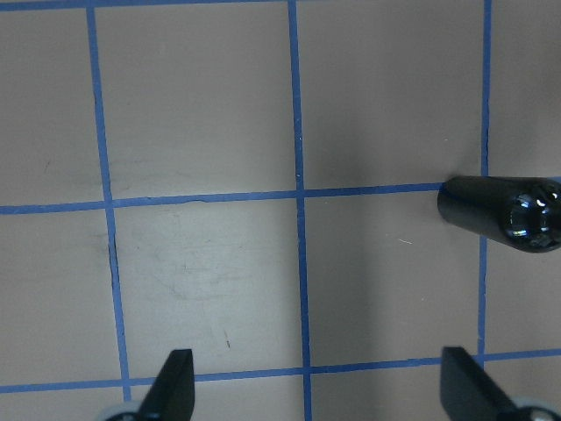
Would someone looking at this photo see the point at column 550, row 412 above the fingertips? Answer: Nope.
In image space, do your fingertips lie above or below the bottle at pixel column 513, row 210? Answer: Below.
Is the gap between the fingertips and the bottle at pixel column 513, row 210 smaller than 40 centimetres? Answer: Yep.
